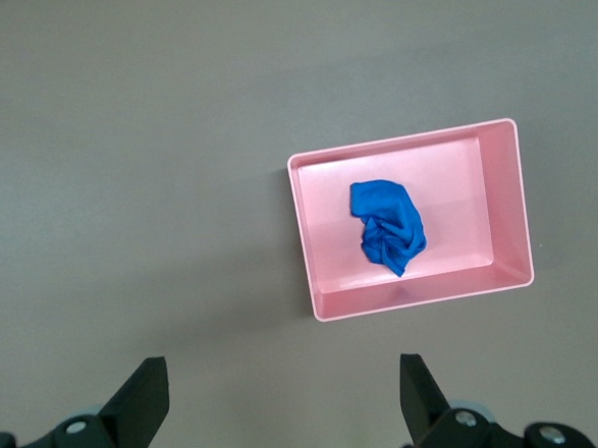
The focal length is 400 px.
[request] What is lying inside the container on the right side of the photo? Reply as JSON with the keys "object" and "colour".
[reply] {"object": "crumpled cloth", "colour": "blue"}
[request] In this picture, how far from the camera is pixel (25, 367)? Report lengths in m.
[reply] 0.666m or so.
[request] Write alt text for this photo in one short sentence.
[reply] A crumpled blue cloth sits in a pink rectangular tub on a plain grey surface, with two black gripper jaws below.
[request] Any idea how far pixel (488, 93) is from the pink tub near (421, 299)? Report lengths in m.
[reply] Somewhere around 0.336m.
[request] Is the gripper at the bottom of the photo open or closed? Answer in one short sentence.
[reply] The gripper is open, with its two black jaws spread wide apart.
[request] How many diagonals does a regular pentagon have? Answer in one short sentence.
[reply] A regular pentagon has five diagonals.
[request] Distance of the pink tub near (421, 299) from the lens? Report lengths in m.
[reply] 0.551m.
